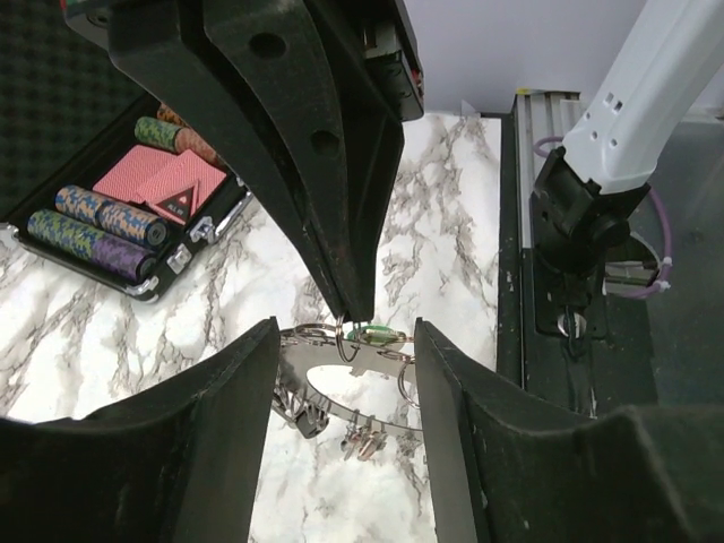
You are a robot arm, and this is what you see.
### Q: distance between the spot at pixel (210, 230) and the spot at pixel (324, 82), in cm?
Approx. 45.1 cm

### How far apart are the spot at pixel (350, 476) and the spot at pixel (201, 182) in real space, point to point, in cm?
Approx. 39.4 cm

### The spot at pixel (156, 135) and the spot at pixel (346, 92): distance, in cm?
Approx. 55.9 cm

### Distance to the spot at pixel (210, 157) exceeds distance to the spot at pixel (350, 476) by how much, in cm?
Approx. 18.3 cm

### ok so the spot at pixel (346, 92) and the spot at pixel (210, 230), which one is further away from the camera in this shot
The spot at pixel (210, 230)

